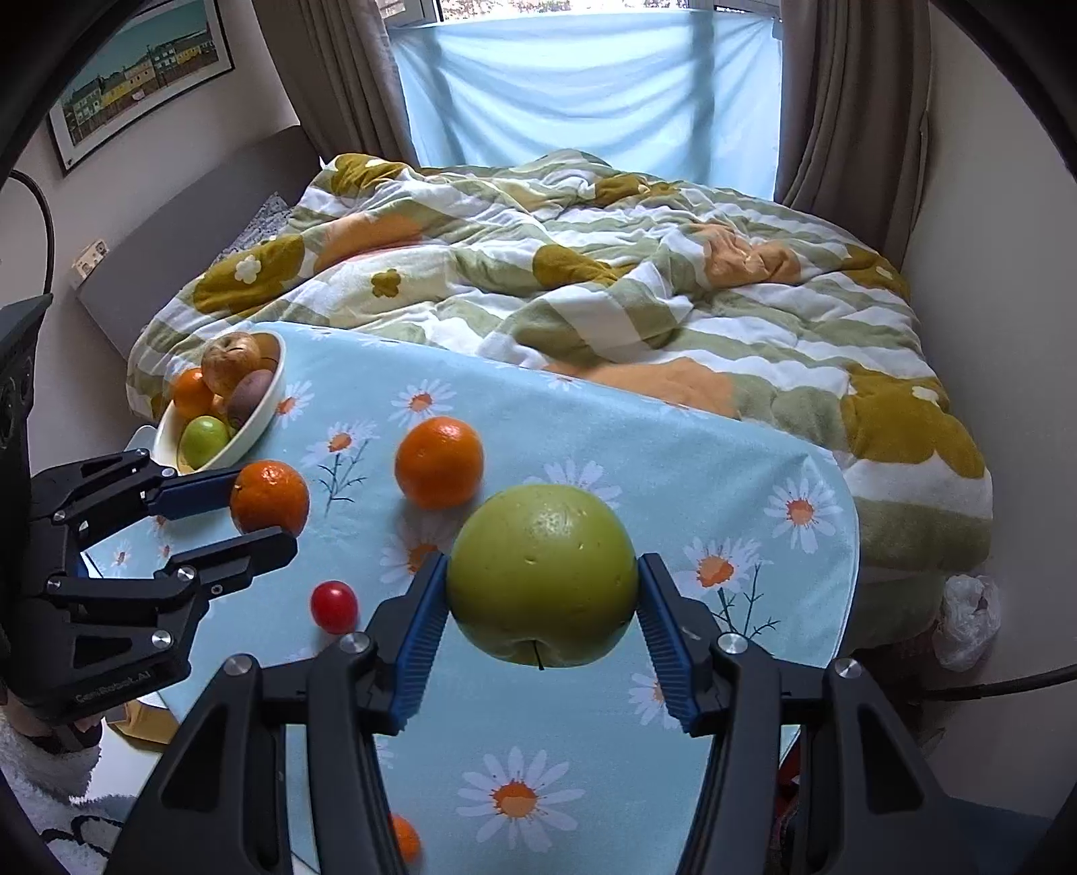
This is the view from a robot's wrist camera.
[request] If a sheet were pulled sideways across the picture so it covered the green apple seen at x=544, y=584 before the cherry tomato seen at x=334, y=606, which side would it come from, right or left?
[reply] Right
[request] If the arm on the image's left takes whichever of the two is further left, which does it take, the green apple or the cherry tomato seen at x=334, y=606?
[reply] The cherry tomato
